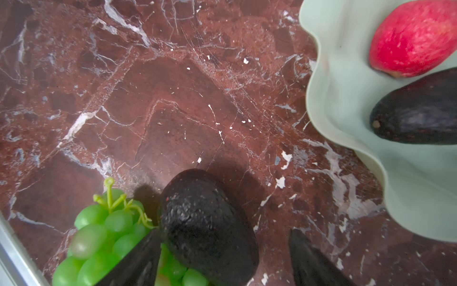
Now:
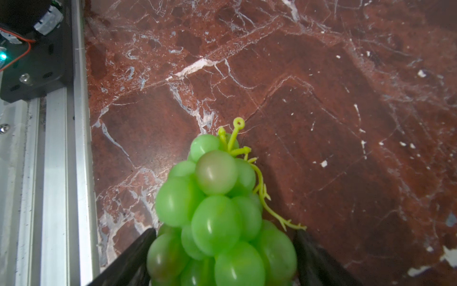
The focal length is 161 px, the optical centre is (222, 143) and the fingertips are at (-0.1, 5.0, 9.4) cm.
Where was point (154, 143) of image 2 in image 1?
[71, 206]
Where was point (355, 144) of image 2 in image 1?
[215, 135]
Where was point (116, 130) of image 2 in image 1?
[33, 212]
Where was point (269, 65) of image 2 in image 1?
[139, 97]
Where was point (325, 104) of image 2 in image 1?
[189, 113]
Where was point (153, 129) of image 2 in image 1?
[65, 195]
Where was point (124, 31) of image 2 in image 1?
out of view
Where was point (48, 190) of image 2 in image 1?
out of view
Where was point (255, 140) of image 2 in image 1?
[148, 166]
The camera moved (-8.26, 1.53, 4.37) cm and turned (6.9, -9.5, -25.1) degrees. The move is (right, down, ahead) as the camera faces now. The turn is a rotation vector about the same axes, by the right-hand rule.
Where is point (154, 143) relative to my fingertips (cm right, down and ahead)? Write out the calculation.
Match in image 1: (71, 206)
Lens distortion: small
With the camera's turn undone = (71, 206) rotated by (-6.9, 9.5, 25.1) degrees = (97, 160)
Disparity in x = 97 - 154 = -57 px
Pixels from centre = 97 - 222 = -125 px
Depth = (focal length * move right - pixels from centre * move ahead) / disparity = (161 * (-8.26) - (-125) * 4.37) / (-57) = (-1329.86 - (-546.25)) / (-57) = -783.61 / (-57) = 13.7 cm
Right of the camera = (x - centre x) * depth / focal length = (154 - 222) * 13.7 / 161 = -5.8 cm
Down from the camera = (y - centre y) * depth / focal length = (143 - 143) * 13.7 / 161 = 0.0 cm
Offset = (right, down, depth) - fingertips = (-5.8, 0.0, 13.7) - (-0.1, 5.0, 9.4) = (-5.7, -5.0, 4.3) cm
Between the fingers? no
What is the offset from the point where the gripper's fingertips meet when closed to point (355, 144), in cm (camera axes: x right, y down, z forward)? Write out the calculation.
Match in image 1: (215, 135)
Lens distortion: small
With the camera's turn undone = (215, 135) rotated by (-6.9, 9.5, 25.1) degrees = (241, 157)
Disparity in x = 241 - 355 = -114 px
Pixels from centre = 241 - 222 = 19 px
Depth = (focal length * move right - pixels from centre * move ahead) / disparity = (161 * (-8.26) - 19 * 4.37) / (-114) = (-1329.86 - 83.03) / (-114) = -1412.89 / (-114) = 12.4 cm
Right of the camera = (x - centre x) * depth / focal length = (355 - 222) * 12.4 / 161 = 10.2 cm
Down from the camera = (y - centre y) * depth / focal length = (144 - 143) * 12.4 / 161 = 0.1 cm
Offset = (right, down, depth) - fingertips = (10.2, 0.1, 12.4) - (-0.1, 5.0, 9.4) = (10.3, -4.9, 3.0) cm
Between the fingers? no
